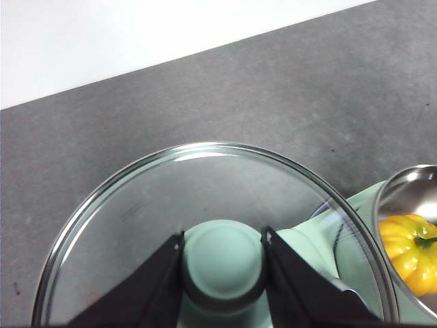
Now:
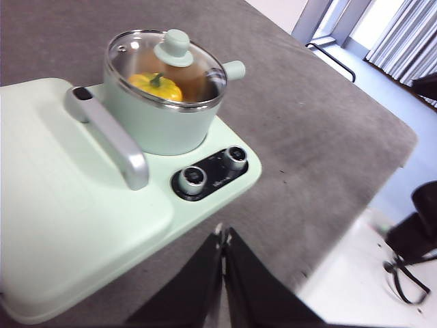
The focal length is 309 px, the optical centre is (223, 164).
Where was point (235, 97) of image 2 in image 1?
out of view
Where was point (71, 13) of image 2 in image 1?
[263, 69]
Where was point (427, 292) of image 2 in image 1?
out of view
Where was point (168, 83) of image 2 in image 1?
out of view
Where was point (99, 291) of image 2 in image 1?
out of view
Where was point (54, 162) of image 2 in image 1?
out of view
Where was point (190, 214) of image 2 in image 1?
out of view
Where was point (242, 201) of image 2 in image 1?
out of view
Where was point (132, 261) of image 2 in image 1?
out of view
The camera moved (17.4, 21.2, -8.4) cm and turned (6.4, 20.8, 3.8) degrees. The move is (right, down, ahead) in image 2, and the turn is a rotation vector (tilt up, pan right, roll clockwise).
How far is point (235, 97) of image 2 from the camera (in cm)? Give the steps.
In image 1: out of view, so can't triangulate
Depth by eye ≈ 66.1 cm
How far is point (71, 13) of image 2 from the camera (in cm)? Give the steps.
In image 1: (263, 69)
Lens distortion: small
With the camera's turn undone = (263, 69) rotated by (-6.4, -20.8, -3.8) degrees = (144, 106)
Parallax in y = 106 - 13 = 93 px
Pixels from centre = 106 - 164 = -58 px
Depth = (focal length * move down - pixels from centre * move ahead) / parallax = (309 * 21.2 - (-58) * (-8.4)) / 93 = (6550.8 - 487.2) / 93 = 6063.6 / 93 = 65.2 cm
